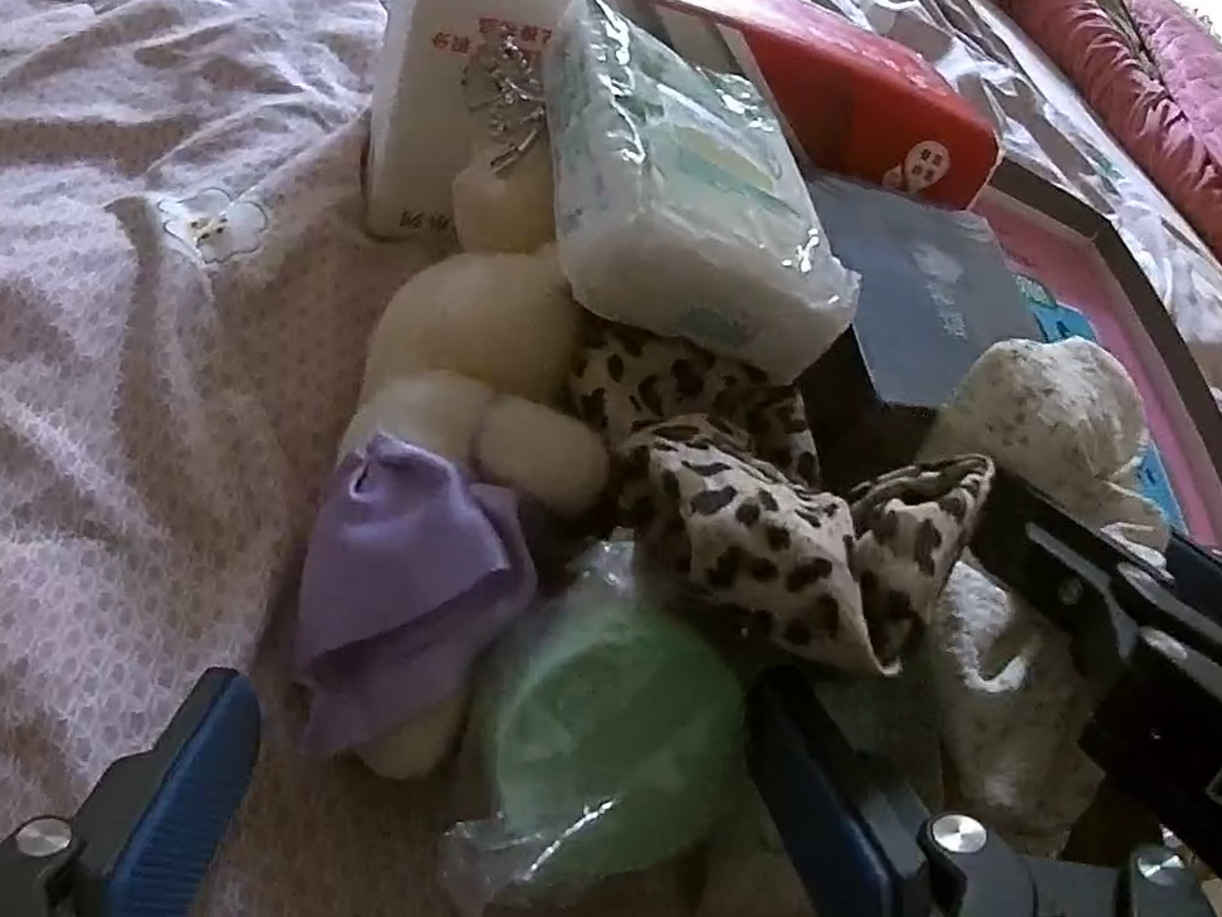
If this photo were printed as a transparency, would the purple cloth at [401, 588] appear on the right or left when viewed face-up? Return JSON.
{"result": "left"}
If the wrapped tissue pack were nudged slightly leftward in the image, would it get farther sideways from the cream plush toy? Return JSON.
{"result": "no"}
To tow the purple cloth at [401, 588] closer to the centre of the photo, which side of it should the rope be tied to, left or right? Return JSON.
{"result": "right"}
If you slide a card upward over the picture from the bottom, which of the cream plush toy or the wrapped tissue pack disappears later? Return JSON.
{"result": "the wrapped tissue pack"}
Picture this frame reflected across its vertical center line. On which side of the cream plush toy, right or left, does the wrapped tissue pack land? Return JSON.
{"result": "left"}
